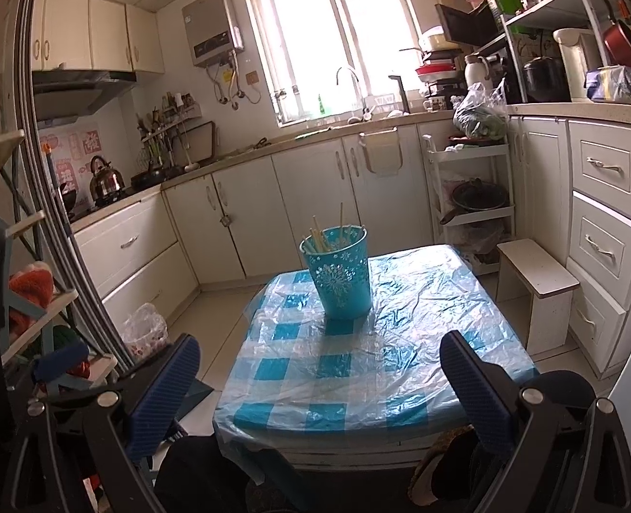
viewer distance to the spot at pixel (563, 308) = 70.8 cm
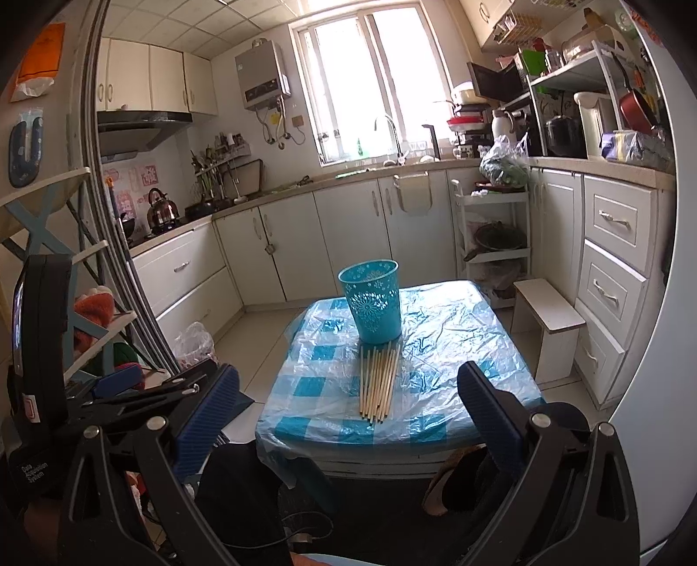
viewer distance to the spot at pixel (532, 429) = 6.4 cm
